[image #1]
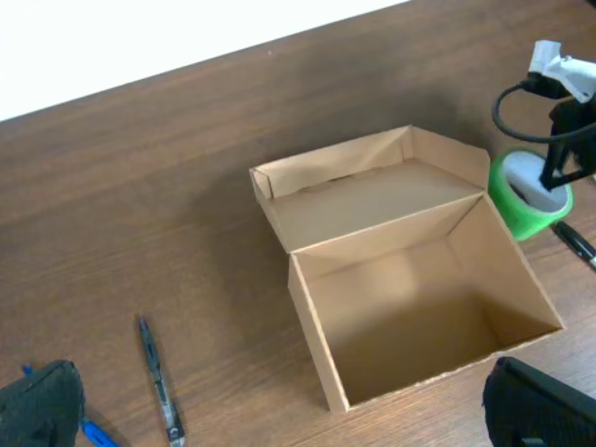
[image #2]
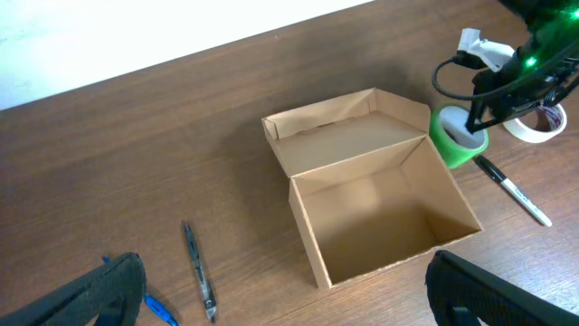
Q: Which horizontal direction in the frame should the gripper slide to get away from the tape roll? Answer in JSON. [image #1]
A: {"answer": "left"}
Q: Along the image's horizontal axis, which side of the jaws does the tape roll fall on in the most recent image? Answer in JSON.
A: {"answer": "right"}
